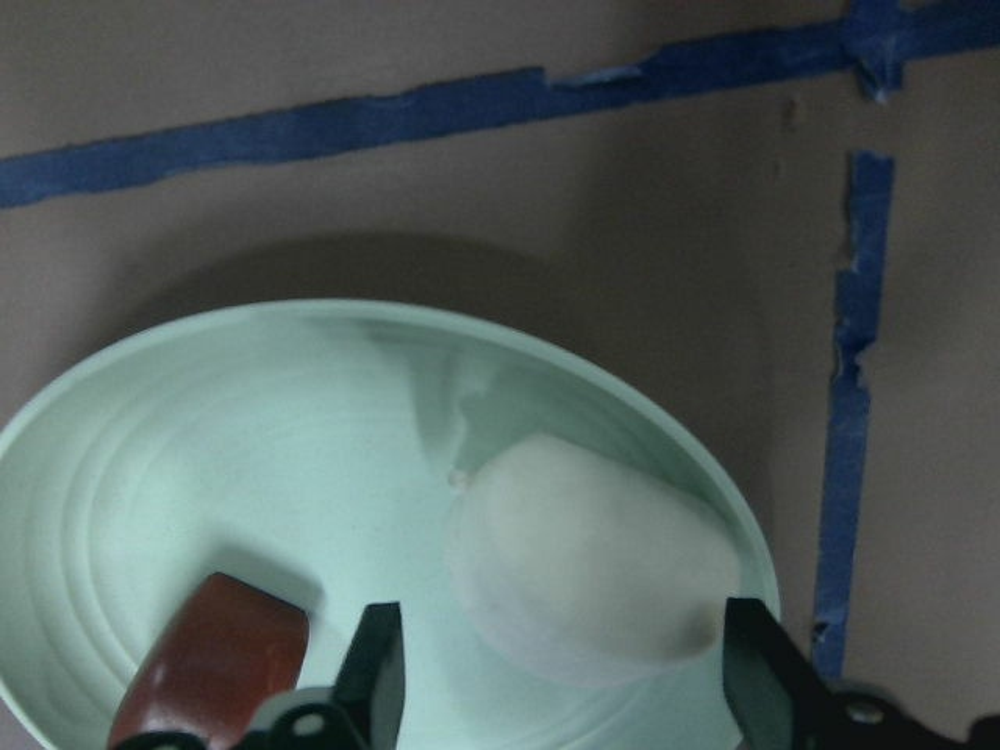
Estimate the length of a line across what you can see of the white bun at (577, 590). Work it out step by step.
True size ~ 5.2 cm
Endpoints: (540, 675), (632, 468)
Size in pixels = sqrt((632 - 540)**2 + (675 - 468)**2) = 227 px
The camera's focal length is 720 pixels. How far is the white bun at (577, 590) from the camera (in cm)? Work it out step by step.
Distance from the camera = focal length * true size / size in pixels = 720 * 5.2 / 227 = 16.5 cm
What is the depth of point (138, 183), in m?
0.151
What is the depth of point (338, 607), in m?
0.203
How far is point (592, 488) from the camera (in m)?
0.158
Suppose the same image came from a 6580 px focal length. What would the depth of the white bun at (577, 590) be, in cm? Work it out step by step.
Distance from the camera = focal length * true size / size in pixels = 6580 * 5.2 / 227 = 150.7 cm
